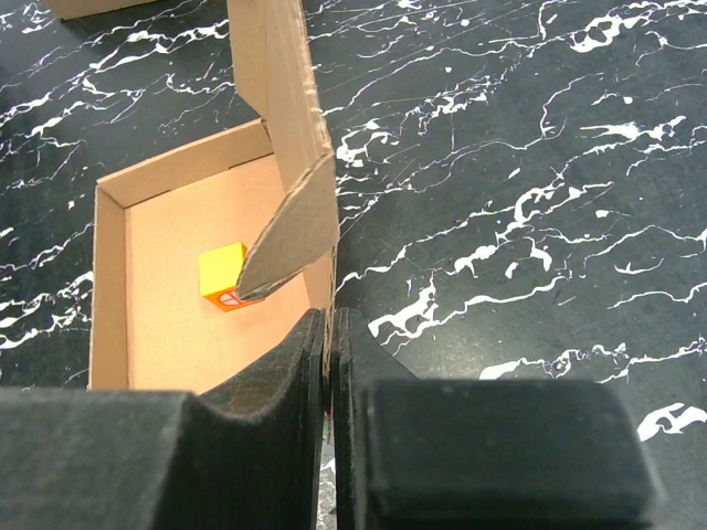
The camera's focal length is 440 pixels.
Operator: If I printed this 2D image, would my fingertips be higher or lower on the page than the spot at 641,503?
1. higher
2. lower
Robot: 1. higher
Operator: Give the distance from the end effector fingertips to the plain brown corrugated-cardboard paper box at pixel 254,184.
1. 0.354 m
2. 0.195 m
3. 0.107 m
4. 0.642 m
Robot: 2. 0.195 m
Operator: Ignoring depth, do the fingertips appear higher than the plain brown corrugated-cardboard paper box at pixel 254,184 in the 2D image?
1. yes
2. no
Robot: 2. no
